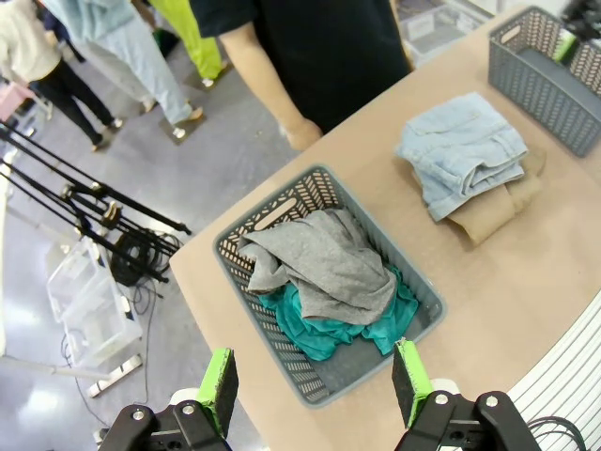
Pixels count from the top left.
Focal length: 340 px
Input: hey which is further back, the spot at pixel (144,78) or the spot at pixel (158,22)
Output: spot at pixel (158,22)
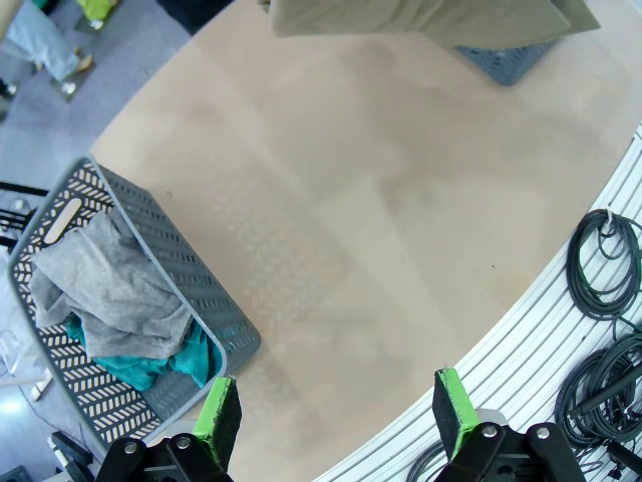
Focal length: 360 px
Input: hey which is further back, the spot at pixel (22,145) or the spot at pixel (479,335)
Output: spot at pixel (22,145)
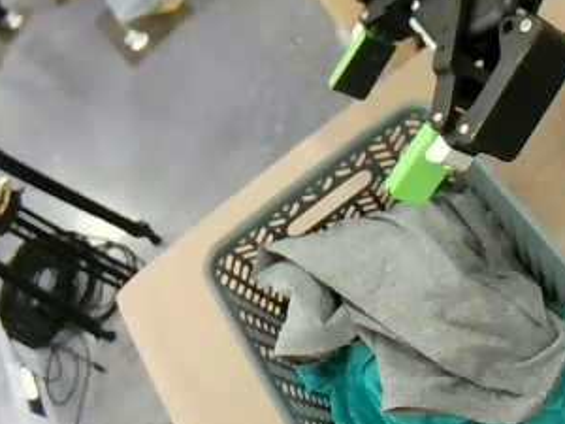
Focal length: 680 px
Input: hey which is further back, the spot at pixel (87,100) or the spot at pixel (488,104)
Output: spot at pixel (87,100)
